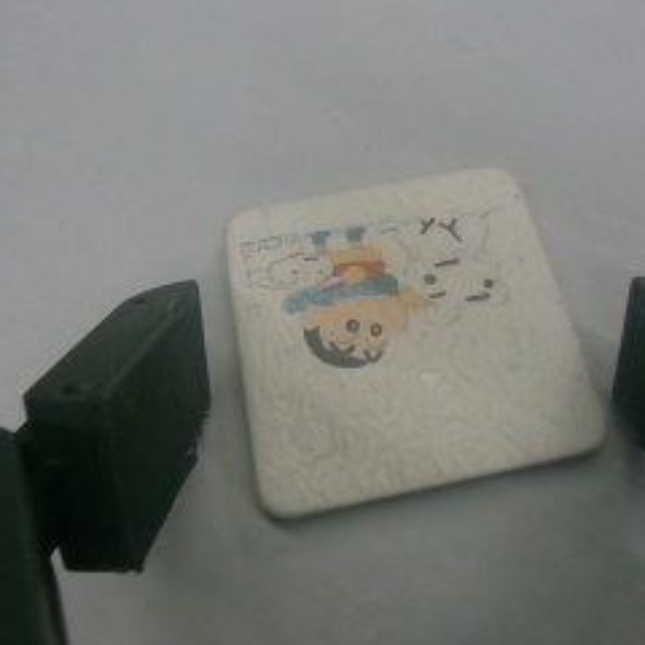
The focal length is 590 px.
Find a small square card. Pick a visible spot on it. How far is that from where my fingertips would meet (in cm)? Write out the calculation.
Where the fingertips would meet: pixel (416, 356), depth ≈ 11.2 cm
Small square card: pixel (420, 388), depth ≈ 9.8 cm
Forward = object depth − fingertip depth = 9.8 − 11.2 = -1.4 cm
Right of the fingertips ≈ 0.0 cm
Down from the fingertips ≈ 0.5 cm
Distance = √(forward² + right² + down²) = √((-1.4)² + 0.0² + 0.5²) = 1.5 cm
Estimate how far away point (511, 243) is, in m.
0.109
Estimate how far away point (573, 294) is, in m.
0.111
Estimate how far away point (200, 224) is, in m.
0.116
